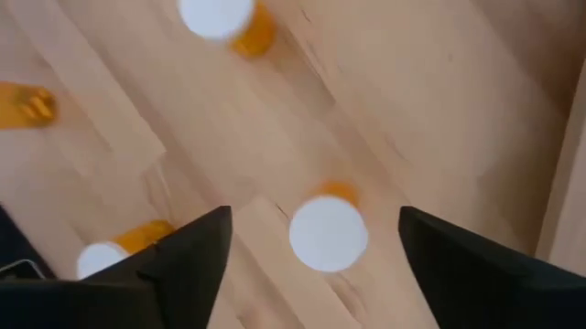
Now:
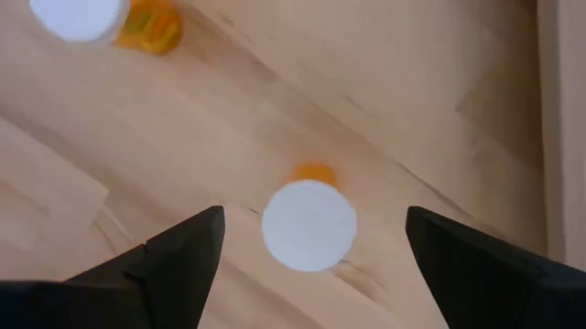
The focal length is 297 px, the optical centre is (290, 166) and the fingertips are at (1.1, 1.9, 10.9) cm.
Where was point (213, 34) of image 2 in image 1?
[296, 54]
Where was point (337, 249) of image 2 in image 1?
[345, 259]
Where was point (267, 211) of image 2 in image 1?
[297, 216]
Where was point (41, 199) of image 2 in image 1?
[110, 141]
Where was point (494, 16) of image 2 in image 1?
[534, 115]
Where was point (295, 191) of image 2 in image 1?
[323, 204]
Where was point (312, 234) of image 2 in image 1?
[329, 241]
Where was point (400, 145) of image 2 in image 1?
[419, 191]
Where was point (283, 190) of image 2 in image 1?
[314, 201]
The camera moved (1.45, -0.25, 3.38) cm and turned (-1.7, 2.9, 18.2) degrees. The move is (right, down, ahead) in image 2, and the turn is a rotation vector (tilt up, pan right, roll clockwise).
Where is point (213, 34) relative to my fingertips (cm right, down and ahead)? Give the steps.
In image 1: (296, 54)
Lens distortion: small
With the camera's turn undone = (296, 54) rotated by (1.7, -2.9, -18.2) degrees = (244, 50)
Parallax in x = 244 − 213 = 31 px
Pixels from centre = 244 − 290 = -46 px
Depth = (focal length × move right − pixels from centre × move ahead) ÷ parallax = (297 × 1.45 − (-46) × 3.38) ÷ 31 = (430.65 − (-155.48)) ÷ 31 = 586.13 ÷ 31 = 18.9 cm
Right of the camera = (x − centre x) × depth ÷ focal length = (213 − 290) × 18.9 ÷ 297 = -4.9 cm
Down from the camera = (y − centre y) × depth ÷ focal length = (34 − 166) × 18.9 ÷ 297 = -8.4 cm
Offset = (right, down, depth) − fingertips = (-4.9, -8.4, 18.9) − (1.1, 1.9, 10.9) = (-6.0, -10.3, 8.0) cm
Between the fingers? no
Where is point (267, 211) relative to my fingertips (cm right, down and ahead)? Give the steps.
In image 1: (297, 216)
Lens distortion: small
With the camera's turn undone = (297, 216) rotated by (1.7, -2.9, -18.2) degrees = (296, 205)
Parallax in x = 296 − 267 = 29 px
Pixels from centre = 296 − 290 = 6 px
Depth = (focal length × move right − pixels from centre × move ahead) ÷ parallax = (297 × 1.45 − 6 × 3.38) ÷ 29 = (430.65 − 20.28) ÷ 29 = 410.37 ÷ 29 = 14.2 cm
Right of the camera = (x − centre x) × depth ÷ focal length = (267 − 290) × 14.2 ÷ 297 = -1.1 cm
Down from the camera = (y − centre y) × depth ÷ focal length = (211 − 166) × 14.2 ÷ 297 = 2.2 cm
Offset = (right, down, depth) − fingertips = (-1.1, 2.2, 14.2) − (1.1, 1.9, 10.9) = (-2.2, 0.3, 3.3) cm
Between the fingers? no
